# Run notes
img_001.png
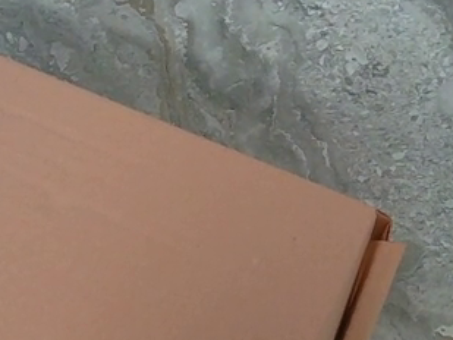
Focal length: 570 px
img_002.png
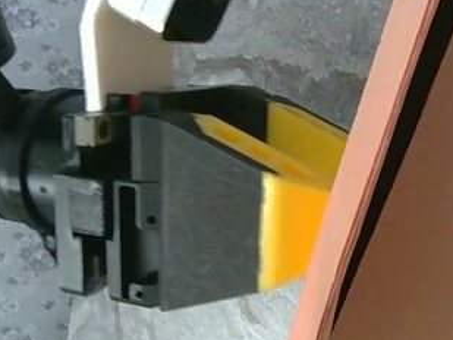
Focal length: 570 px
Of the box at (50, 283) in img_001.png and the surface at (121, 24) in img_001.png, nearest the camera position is the box at (50, 283) in img_001.png.
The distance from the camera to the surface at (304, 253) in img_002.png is 6 inches.
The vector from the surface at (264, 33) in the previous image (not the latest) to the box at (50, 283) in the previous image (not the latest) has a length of 5 inches.
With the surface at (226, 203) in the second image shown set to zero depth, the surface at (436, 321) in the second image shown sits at -3 inches.
